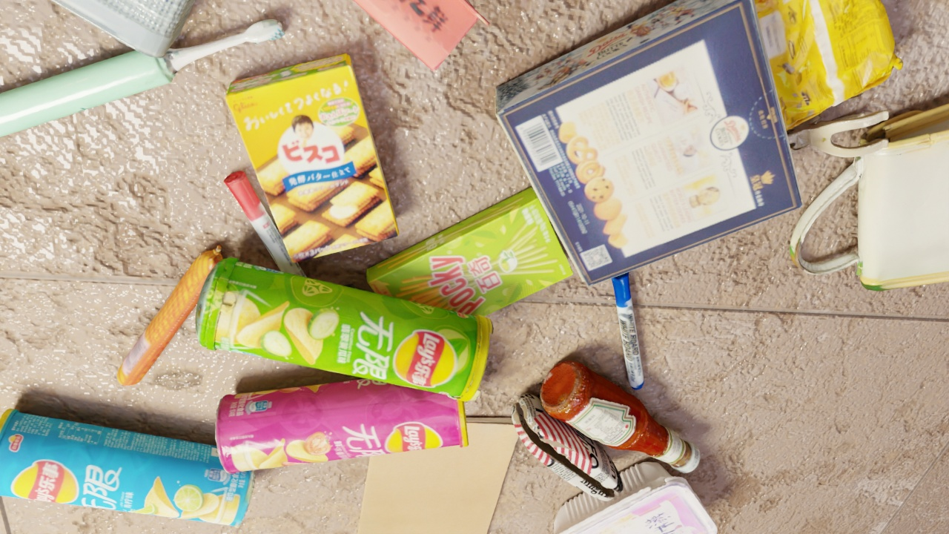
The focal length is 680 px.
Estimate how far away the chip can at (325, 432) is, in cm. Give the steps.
Opposite edges: (215, 436), (463, 407)
Actual span across the line of sight ≈ 22.1 cm
Apparent span = sqrt((463 - 215)^2 + (436 - 407)^2) = 250 px
Distance = focal length * actual span / apparent span = 680 * 22.1 / 250 = 60.1 cm
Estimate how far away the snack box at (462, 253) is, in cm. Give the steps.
Opposite edges: (373, 291), (543, 206)
Actual span across the line of sight ≈ 16.1 cm
Apparent span = sqrt((543 - 373)^2 + (291 - 206)^2) = 190 px
Distance = focal length * actual span / apparent span = 680 * 16.1 / 190 = 57.6 cm
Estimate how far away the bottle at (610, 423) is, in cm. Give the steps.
Opposite edges: (545, 377), (698, 465)
Actual span across the line of sight ≈ 17.9 cm
Apparent span = sqrt((698 - 545)^2 + (465 - 377)^2) = 177 px
Distance = focal length * actual span / apparent span = 680 * 17.9 / 177 = 68.8 cm
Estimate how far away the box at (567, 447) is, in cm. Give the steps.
Opposite edges: (513, 407), (621, 490)
Actual span across the line of sight ≈ 13.9 cm
Apparent span = sqrt((621 - 513)^2 + (490 - 407)^2) = 136 px
Distance = focal length * actual span / apparent span = 680 * 13.9 / 136 = 69.5 cm
